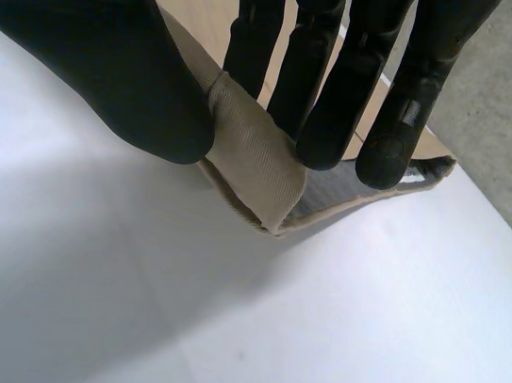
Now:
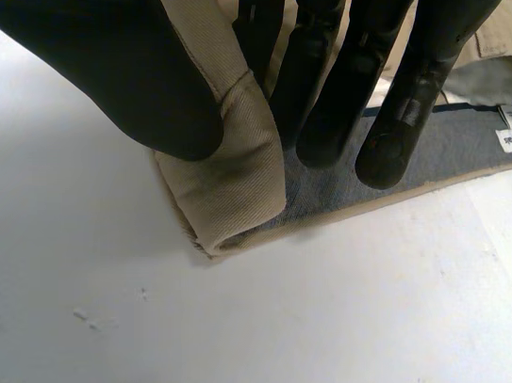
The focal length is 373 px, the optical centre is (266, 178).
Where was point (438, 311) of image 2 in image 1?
out of view
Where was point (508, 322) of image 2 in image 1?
out of view
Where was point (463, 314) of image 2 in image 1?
out of view
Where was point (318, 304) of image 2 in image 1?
out of view
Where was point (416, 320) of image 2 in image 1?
out of view
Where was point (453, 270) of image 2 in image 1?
out of view
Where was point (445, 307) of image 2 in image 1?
out of view
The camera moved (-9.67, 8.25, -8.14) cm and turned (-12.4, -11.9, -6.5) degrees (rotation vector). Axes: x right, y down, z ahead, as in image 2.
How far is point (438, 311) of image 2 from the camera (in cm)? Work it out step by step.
Same point in image 1: out of view, so can't triangulate
Depth: about 16.4 cm
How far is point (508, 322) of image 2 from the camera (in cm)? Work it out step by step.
Same point in image 1: out of view, so can't triangulate
Depth: about 18.5 cm
